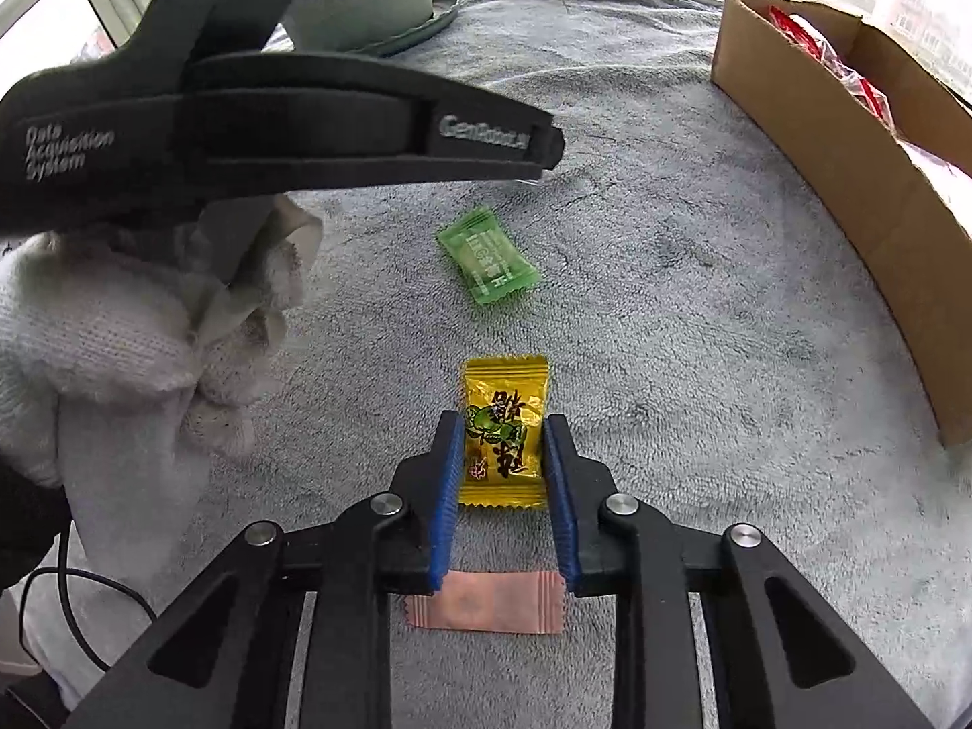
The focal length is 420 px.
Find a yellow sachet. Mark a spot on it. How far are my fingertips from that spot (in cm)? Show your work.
Where the fingertips would meet: pixel (501, 435), depth ~ 12.9 cm
Yellow sachet: pixel (504, 389), depth ~ 12.3 cm
Ahead = object depth - fingertip depth = 12.3 - 12.9 = -0.6 cm
Right of the fingertips ~ 0.1 cm
Down from the fingertips ~ -1.6 cm
Total distance = sqrt(ahead**2 + right**2 + down**2) = sqrt((-0.6)**2 + 0.1**2 + (-1.6)**2) = 1.7 cm
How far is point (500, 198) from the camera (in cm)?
17.2
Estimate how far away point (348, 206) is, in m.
0.184
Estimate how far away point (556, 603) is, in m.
0.100
